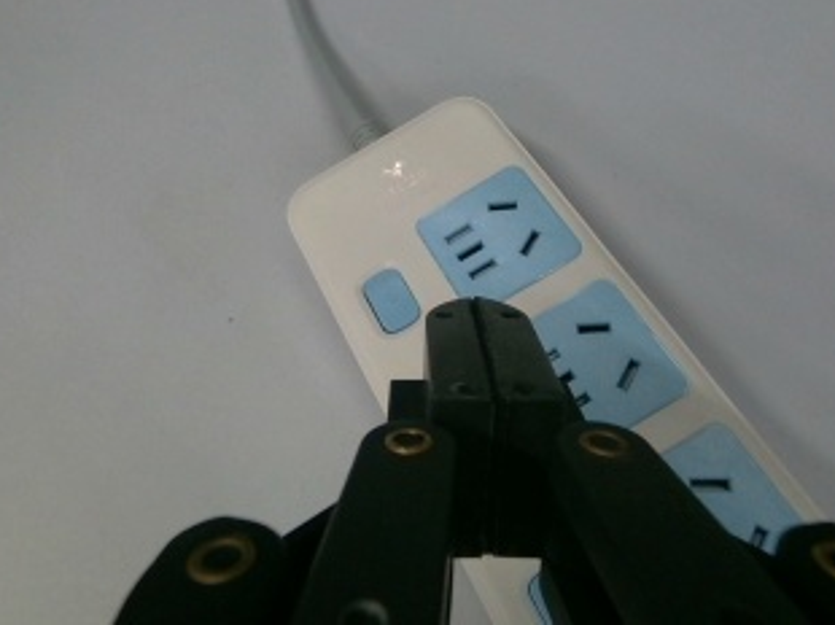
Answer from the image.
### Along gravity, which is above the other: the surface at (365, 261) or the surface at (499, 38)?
the surface at (365, 261)

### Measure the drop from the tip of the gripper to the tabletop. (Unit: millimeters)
62 millimetres

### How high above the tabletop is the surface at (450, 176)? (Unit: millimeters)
28 millimetres

